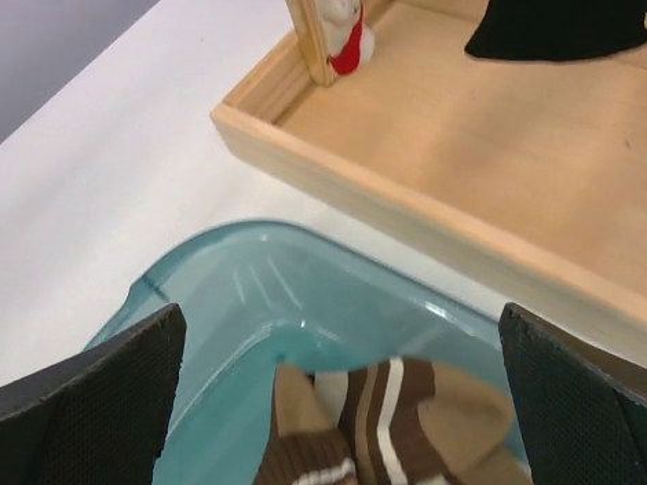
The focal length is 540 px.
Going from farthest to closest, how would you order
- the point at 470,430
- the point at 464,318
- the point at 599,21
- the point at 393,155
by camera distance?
the point at 393,155
the point at 470,430
the point at 464,318
the point at 599,21

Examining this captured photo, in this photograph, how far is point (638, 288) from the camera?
319mm

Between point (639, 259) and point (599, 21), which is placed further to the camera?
point (639, 259)

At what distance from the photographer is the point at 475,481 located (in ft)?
0.890

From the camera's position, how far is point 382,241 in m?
0.391

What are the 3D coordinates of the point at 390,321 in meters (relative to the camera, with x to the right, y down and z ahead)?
(0.038, 0.044, 0.301)

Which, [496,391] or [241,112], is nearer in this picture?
[496,391]

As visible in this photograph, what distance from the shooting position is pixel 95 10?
0.659m

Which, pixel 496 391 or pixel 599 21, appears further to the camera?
pixel 496 391

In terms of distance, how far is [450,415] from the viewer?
289mm

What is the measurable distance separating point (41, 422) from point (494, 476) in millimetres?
248

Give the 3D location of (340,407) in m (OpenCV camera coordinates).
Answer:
(0.010, 0.098, 0.320)

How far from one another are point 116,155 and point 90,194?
0.154ft

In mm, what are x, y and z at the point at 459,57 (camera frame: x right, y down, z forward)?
(117, -160, 459)

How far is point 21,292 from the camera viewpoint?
0.455 meters

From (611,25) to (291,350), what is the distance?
26.1 cm

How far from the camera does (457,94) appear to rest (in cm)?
43.8

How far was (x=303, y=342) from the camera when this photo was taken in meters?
0.363

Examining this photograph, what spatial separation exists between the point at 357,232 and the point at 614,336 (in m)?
0.185

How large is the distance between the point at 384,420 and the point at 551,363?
0.204 meters

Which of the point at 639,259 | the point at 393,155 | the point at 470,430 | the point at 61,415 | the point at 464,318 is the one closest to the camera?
the point at 61,415

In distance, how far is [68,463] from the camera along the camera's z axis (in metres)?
0.089

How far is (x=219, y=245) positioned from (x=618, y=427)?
0.866 ft
